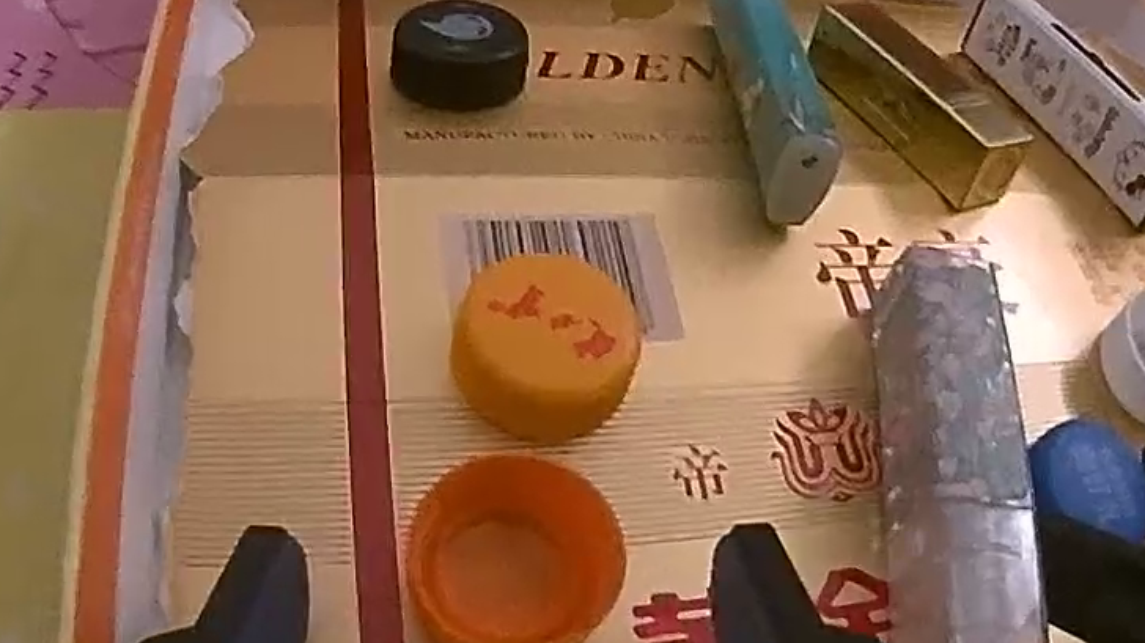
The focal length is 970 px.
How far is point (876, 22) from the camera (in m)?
0.22
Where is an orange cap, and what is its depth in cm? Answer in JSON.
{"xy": [513, 549], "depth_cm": 14.0}
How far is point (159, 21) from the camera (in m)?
0.17
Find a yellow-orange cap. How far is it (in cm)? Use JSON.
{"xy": [548, 329], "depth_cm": 14.9}
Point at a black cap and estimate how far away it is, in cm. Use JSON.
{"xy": [461, 52], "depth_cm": 19.6}
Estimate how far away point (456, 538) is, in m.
0.14
